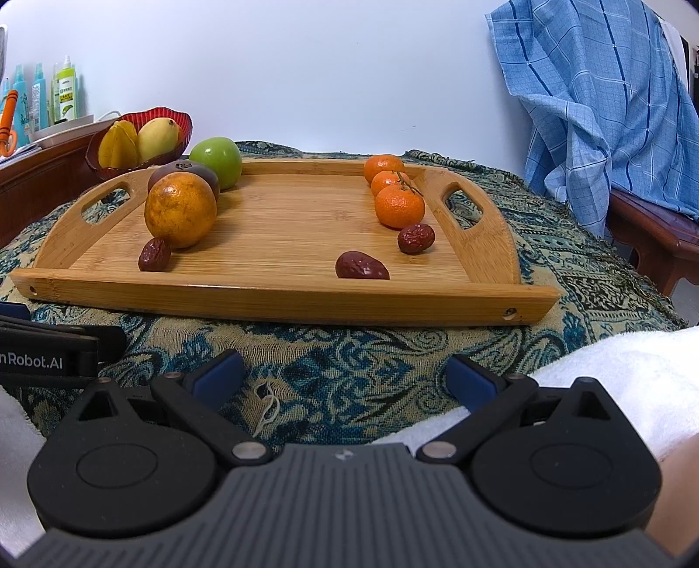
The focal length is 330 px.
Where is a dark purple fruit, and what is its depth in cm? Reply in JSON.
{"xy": [353, 265], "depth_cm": 17.7}
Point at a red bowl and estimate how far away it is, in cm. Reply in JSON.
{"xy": [185, 127], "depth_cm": 51.9}
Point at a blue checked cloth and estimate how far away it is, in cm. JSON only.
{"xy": [576, 46], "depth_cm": 40.5}
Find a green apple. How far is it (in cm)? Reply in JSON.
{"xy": [217, 152], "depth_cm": 29.4}
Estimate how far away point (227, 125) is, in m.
0.672
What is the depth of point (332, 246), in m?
0.226
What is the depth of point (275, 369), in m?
0.150
